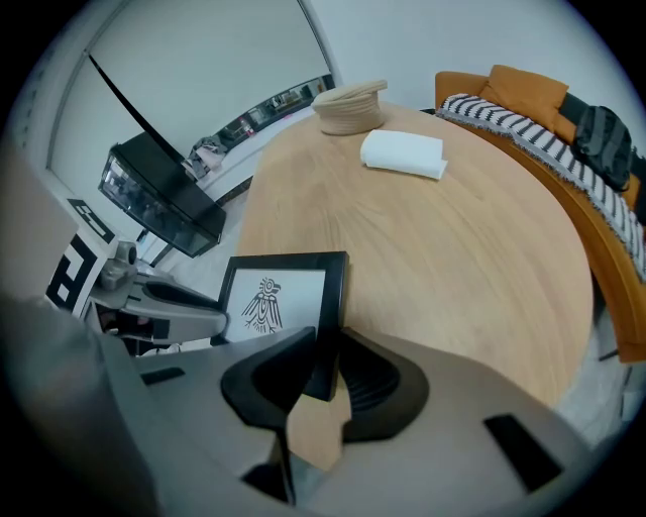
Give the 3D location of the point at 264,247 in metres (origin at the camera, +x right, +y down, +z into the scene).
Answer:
(-0.086, -0.011, 0.199)

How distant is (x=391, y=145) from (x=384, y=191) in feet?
0.225

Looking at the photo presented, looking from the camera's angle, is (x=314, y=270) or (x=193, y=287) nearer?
(x=314, y=270)

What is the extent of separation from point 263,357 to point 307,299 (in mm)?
66

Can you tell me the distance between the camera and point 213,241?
106.3cm

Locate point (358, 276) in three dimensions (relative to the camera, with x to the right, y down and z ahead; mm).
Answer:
(29, 19, 138)

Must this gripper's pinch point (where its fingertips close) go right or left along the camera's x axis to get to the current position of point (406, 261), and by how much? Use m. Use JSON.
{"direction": "right", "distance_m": 0.079}

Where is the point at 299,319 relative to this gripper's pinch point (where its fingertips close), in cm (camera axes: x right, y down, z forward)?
(-1.7, 0.1, 1.5)

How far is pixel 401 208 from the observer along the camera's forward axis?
0.156 m

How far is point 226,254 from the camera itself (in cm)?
97.9

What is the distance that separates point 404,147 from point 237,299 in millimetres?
272

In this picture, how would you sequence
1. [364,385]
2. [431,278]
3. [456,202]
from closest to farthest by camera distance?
1. [364,385]
2. [431,278]
3. [456,202]

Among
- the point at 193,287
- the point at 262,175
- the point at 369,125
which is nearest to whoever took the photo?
the point at 369,125

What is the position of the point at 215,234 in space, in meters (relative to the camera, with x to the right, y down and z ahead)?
(-0.913, -0.170, 1.071)

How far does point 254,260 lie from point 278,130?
4.688 ft

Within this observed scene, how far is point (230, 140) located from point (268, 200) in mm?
1649

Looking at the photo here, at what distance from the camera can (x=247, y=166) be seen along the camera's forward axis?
1182 millimetres

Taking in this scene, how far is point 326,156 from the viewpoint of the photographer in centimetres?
26.9

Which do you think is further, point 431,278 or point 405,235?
point 405,235

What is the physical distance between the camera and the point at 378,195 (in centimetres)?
17.6

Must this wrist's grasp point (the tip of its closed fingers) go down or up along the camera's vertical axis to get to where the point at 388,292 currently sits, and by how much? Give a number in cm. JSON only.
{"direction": "up", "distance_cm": 2.2}

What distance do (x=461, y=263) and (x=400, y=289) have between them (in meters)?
0.063

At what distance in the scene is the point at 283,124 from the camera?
1.043 metres

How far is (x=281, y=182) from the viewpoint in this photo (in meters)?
0.276

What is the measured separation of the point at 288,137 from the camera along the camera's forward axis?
1.437 ft

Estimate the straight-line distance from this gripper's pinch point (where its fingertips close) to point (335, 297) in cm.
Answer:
2.6

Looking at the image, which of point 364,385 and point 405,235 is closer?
point 364,385
